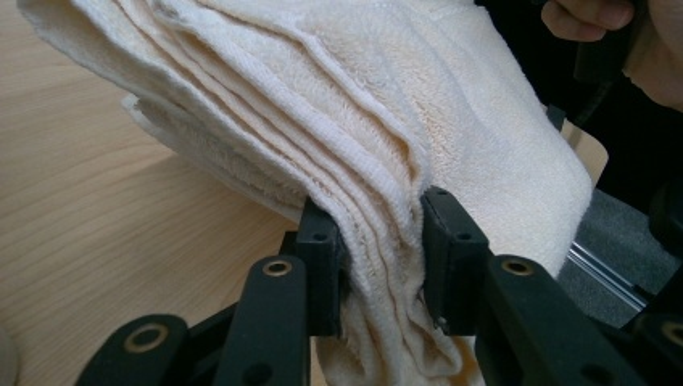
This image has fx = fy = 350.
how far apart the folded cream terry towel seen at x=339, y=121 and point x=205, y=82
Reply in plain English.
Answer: Measured point to point, the folded cream terry towel seen at x=339, y=121 and point x=205, y=82 are 3.3cm apart.
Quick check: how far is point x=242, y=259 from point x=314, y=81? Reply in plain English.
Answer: The vector from point x=242, y=259 to point x=314, y=81 has a length of 14.0cm.
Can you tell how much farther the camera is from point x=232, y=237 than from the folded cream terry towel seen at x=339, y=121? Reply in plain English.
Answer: In this image, point x=232, y=237 is behind the folded cream terry towel seen at x=339, y=121 by roughly 12.0cm.
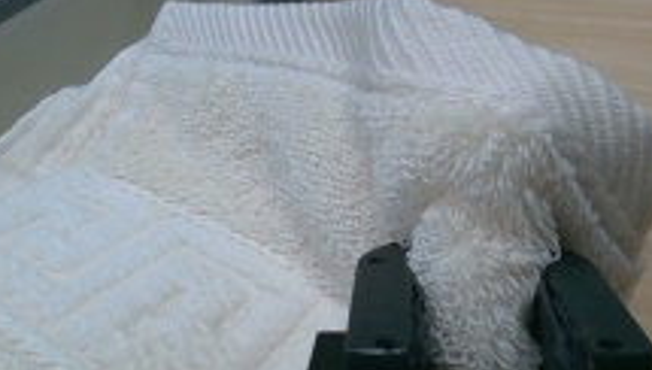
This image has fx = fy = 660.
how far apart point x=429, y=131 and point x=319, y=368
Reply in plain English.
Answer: Measured point to point, point x=429, y=131 and point x=319, y=368 are 3.8cm apart.
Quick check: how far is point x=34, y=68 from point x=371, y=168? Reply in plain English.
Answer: The vector from point x=34, y=68 to point x=371, y=168 has a length of 39.4cm.
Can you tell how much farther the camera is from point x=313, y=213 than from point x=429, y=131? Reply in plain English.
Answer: In this image, point x=313, y=213 is behind point x=429, y=131 by roughly 2.8cm.
